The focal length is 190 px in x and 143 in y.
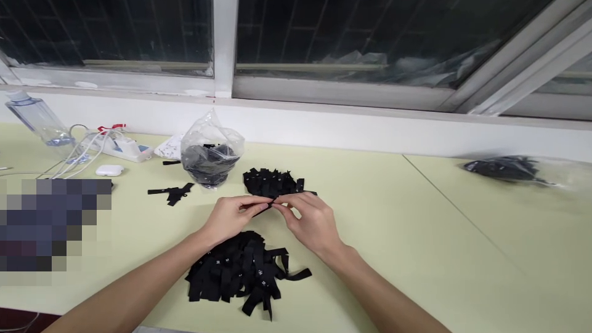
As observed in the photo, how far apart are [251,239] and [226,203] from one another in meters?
0.102

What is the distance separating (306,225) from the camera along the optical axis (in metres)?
0.310

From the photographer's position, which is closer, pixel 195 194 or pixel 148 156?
pixel 195 194

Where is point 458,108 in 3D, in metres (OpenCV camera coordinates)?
(0.438, -0.217, 0.766)

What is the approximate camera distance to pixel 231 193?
424 millimetres

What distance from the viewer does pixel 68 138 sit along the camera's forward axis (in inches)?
12.78

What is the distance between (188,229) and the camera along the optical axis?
32.3 cm

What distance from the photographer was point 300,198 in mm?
328

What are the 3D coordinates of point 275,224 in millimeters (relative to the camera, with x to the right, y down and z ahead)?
(-41, 156, 393)

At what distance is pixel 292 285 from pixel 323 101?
638mm

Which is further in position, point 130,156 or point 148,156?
point 148,156

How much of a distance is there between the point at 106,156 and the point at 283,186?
493 millimetres

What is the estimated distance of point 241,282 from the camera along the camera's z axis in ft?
0.893

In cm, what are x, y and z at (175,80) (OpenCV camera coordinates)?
(-33.2, -32.9, 49.2)

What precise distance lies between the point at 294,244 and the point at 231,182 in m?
0.225

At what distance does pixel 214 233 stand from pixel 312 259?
185mm

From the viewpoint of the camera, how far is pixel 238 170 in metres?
0.492

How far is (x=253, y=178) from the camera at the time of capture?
0.464 meters

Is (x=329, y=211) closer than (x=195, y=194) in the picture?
Yes

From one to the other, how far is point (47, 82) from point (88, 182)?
486 mm

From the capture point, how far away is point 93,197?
30.7 cm
